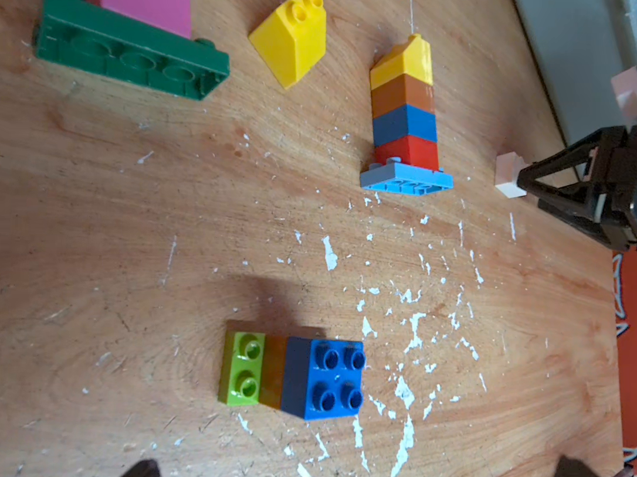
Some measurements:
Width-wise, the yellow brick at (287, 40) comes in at 0.041 meters.
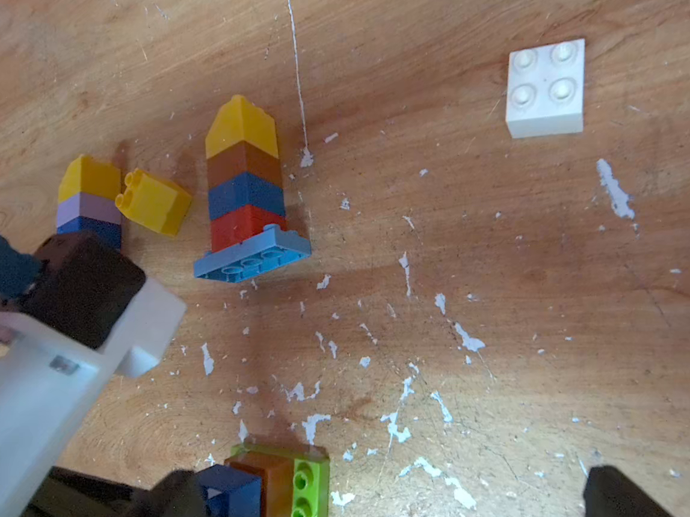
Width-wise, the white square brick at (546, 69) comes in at 0.032 meters.
